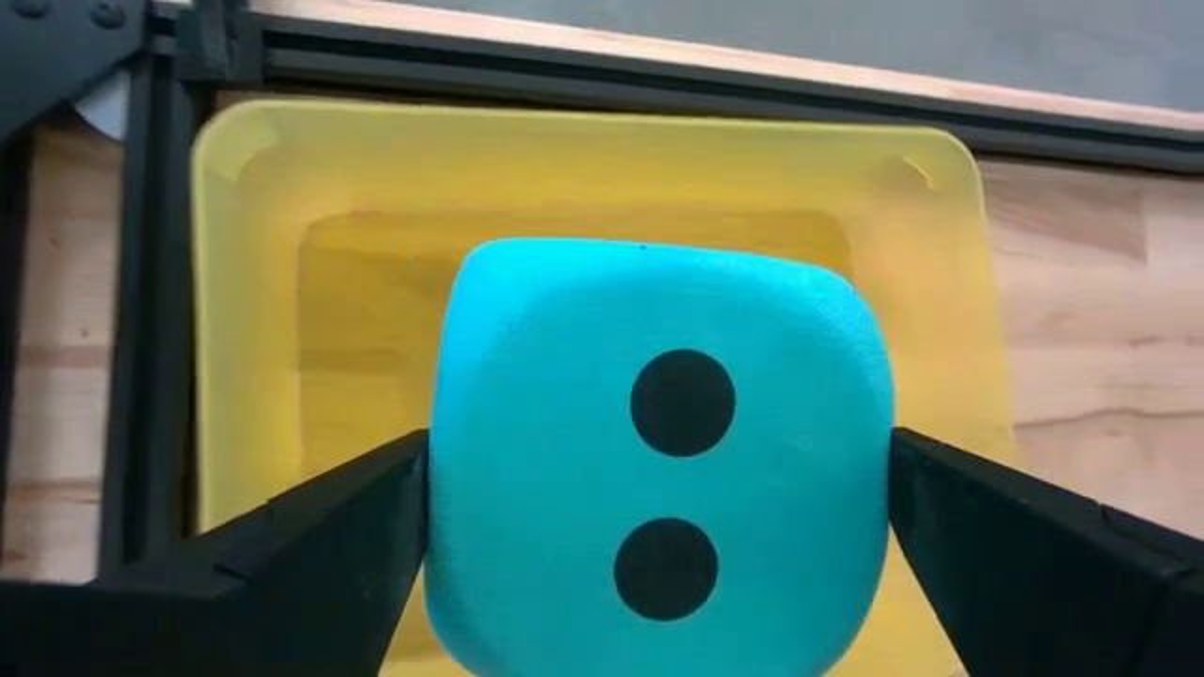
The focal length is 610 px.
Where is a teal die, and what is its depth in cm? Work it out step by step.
Position in the image: (666, 401)
Endpoints: (432, 453), (885, 475)
Span in the image = sqrt((885 - 432)^2 + (475 - 453)^2) = 454 px
Actual span: about 7.4 cm
Depth = focal length * actual span / span in the image = 610 * 7.4 / 454 = 9.9 cm
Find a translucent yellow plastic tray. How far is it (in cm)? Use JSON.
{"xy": [352, 190], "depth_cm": 21.6}
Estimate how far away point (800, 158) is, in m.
0.226
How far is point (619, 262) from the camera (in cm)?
9.8
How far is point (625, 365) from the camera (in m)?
0.097
